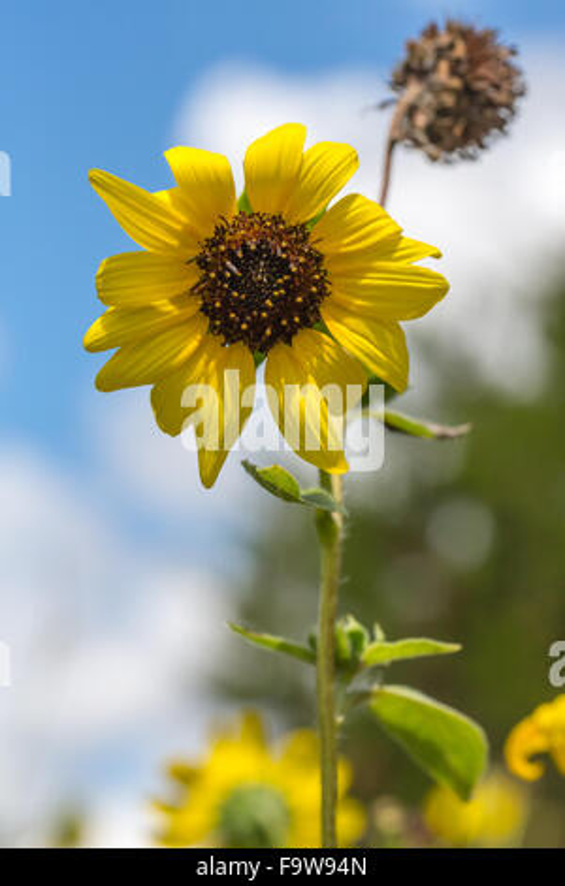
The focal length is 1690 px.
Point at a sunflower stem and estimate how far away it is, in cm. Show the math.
Position in the image: (328, 653)
Opposite edges: (328, 475), (328, 845)
Span in pixels = 845 - 475 = 370 px
Actual span ≈ 8.5 cm
Depth = focal length * actual span / span in pixels = 1690 * 8.5 / 370 = 38.8 cm
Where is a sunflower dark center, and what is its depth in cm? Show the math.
Position in the image: (260, 279)
Opposite edges: (251, 215), (270, 347)
Span in pixels = sqrt((270 - 251)^2 + (347 - 215)^2) = 133 px
Actual span ≈ 3.1 cm
Depth = focal length * actual span / span in pixels = 1690 * 3.1 / 133 = 39.4 cm
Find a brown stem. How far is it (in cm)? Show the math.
Position in the image: (396, 134)
Opposite edges: (379, 202), (413, 82)
Span in pixels = sqrt((413 - 379)^2 + (202 - 82)^2) = 125 px
Actual span ≈ 3.2 cm
Depth = focal length * actual span / span in pixels = 1690 * 3.2 / 125 = 43.3 cm
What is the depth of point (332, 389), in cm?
38.2
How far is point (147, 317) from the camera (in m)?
0.38
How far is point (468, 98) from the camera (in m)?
0.46
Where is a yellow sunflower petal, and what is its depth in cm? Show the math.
Position in the image: (208, 400)
Opposite edges: (202, 481), (219, 340)
Span in pixels = sqrt((219 - 202)^2 + (481 - 340)^2) = 142 px
Actual span ≈ 3.2 cm
Depth = focal length * actual span / span in pixels = 1690 * 3.2 / 142 = 38.1 cm
